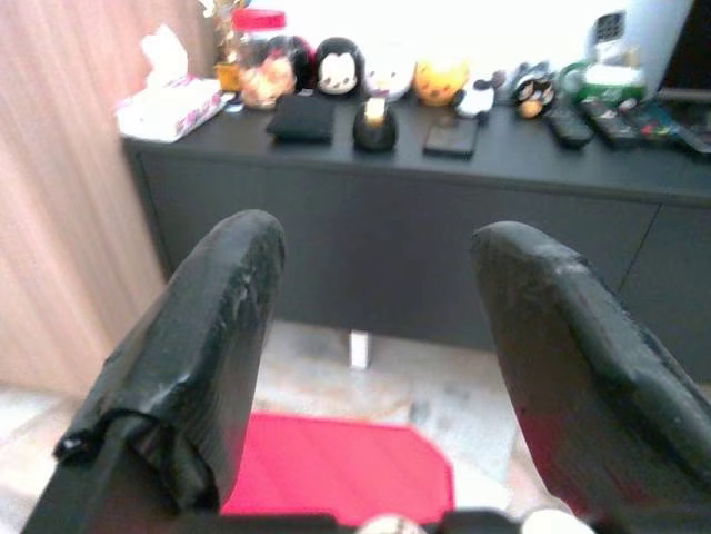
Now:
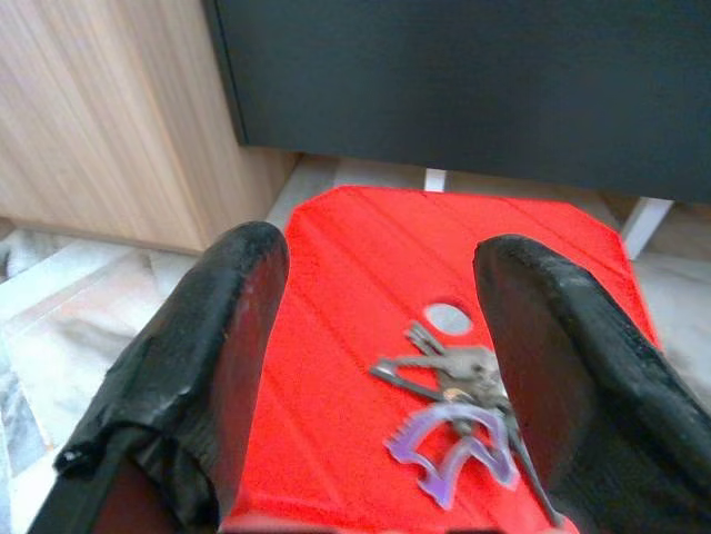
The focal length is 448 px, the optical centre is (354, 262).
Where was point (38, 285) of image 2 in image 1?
out of view
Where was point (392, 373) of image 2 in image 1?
out of view
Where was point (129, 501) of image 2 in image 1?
on the gripper
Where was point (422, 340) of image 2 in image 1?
out of view
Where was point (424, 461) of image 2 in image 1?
out of view
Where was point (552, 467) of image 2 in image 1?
on the gripper
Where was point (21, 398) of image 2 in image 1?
out of view
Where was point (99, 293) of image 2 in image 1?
[22, 449]
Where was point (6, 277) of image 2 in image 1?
out of view
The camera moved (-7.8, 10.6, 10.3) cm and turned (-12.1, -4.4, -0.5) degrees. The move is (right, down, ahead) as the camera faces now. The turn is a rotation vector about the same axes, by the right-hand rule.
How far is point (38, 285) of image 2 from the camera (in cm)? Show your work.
Same point in image 1: out of view, so can't triangulate
Depth by eye ≈ 92.7 cm
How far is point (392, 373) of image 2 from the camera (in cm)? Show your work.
Same point in image 1: out of view, so can't triangulate
Depth by eye ≈ 23.6 cm
